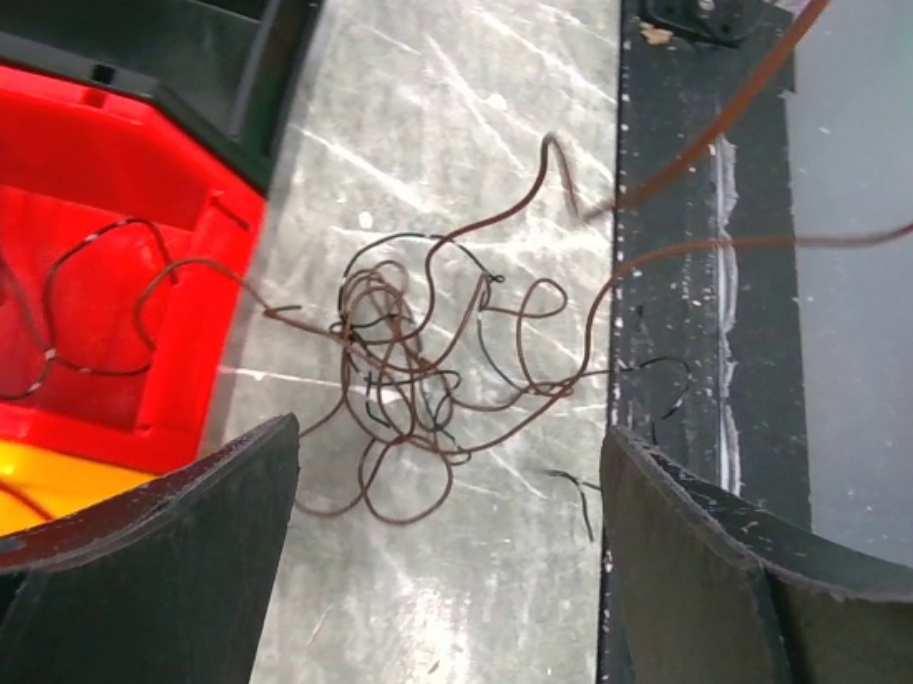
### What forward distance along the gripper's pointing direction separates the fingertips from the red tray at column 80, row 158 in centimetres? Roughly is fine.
Roughly 13 centimeters ahead of the tips.

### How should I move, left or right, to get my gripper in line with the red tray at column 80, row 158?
It's left for the red tray at column 80, row 158.

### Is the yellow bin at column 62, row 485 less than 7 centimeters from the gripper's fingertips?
no

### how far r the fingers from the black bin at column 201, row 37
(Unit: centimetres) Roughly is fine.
Estimated at 28 centimeters.

